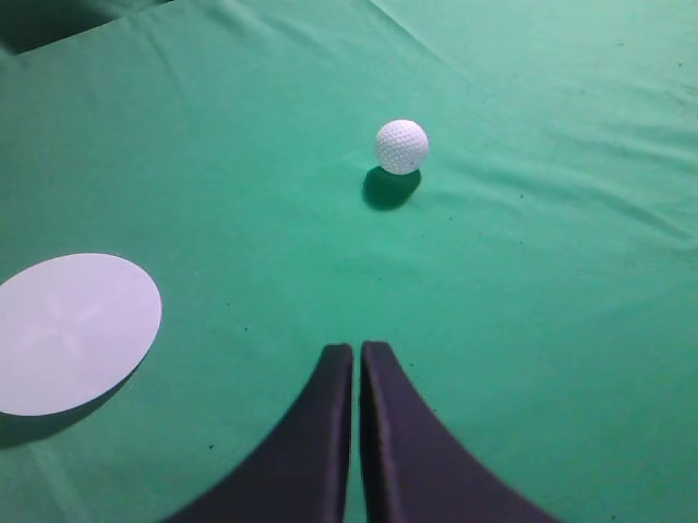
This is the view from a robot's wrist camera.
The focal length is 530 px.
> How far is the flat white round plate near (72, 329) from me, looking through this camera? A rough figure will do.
It's 0.34 m away.
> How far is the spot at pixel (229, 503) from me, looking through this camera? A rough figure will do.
It's 0.06 m away.
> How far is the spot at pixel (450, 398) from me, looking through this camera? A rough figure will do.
It's 0.29 m away.
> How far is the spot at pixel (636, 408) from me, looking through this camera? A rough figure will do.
It's 0.28 m away.
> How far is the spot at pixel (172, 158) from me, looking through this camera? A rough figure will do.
It's 0.45 m away.
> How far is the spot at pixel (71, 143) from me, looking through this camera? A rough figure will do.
It's 0.48 m away.
